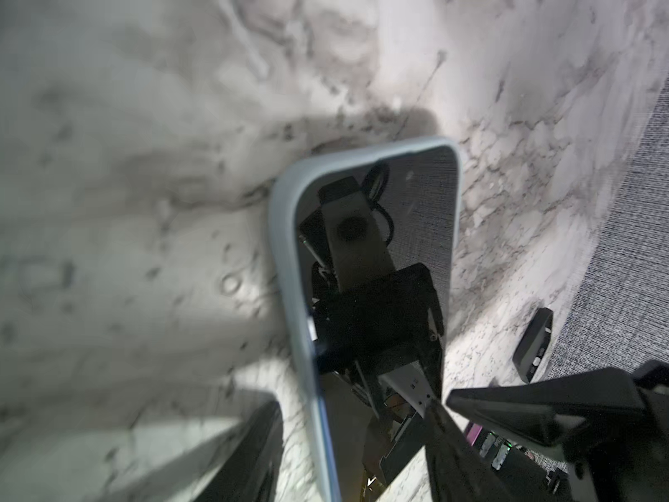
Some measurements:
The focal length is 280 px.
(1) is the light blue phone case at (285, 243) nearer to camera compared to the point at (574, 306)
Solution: yes
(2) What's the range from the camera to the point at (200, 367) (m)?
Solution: The point at (200, 367) sits about 0.074 metres away.
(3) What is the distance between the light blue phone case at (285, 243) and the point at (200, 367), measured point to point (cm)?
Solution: Around 3.8 centimetres.
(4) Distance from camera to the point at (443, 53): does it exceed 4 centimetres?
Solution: yes
